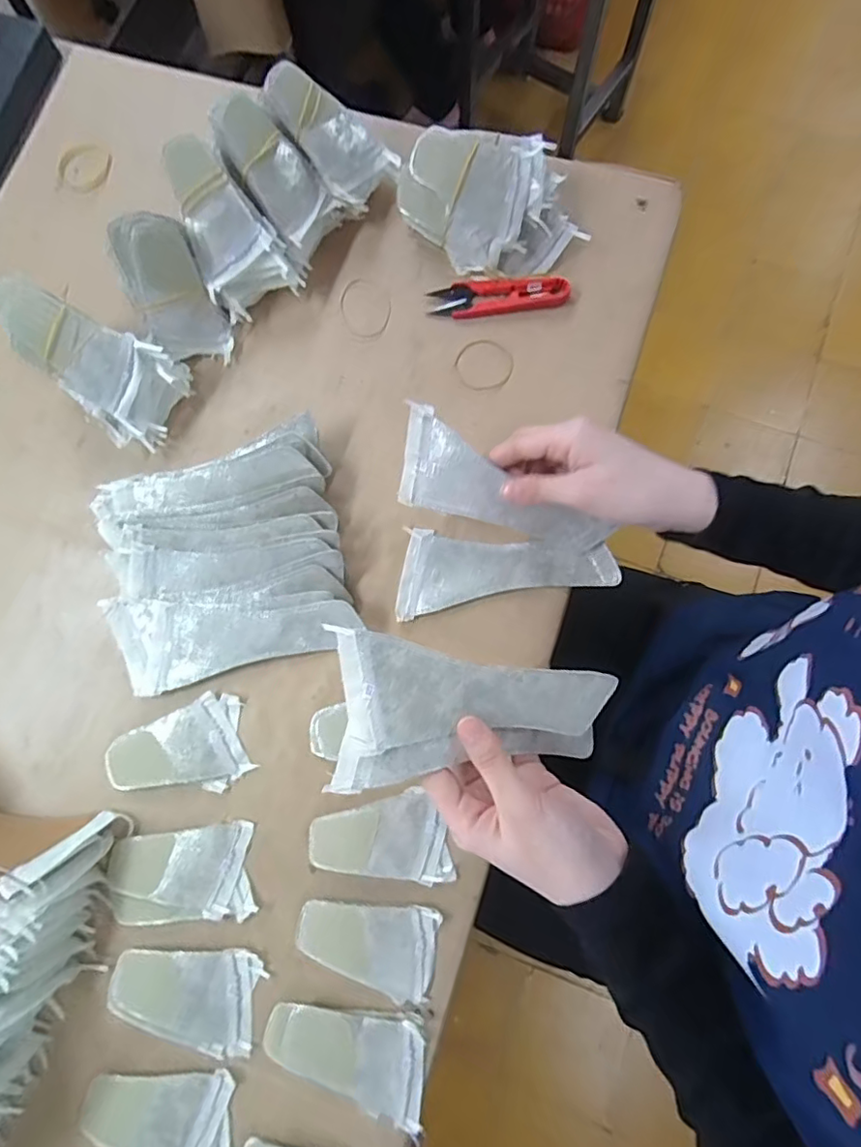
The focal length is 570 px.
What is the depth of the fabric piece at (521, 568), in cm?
43.2
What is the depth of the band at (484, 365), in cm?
47.7
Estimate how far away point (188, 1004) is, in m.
0.386
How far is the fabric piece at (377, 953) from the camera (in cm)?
38.8
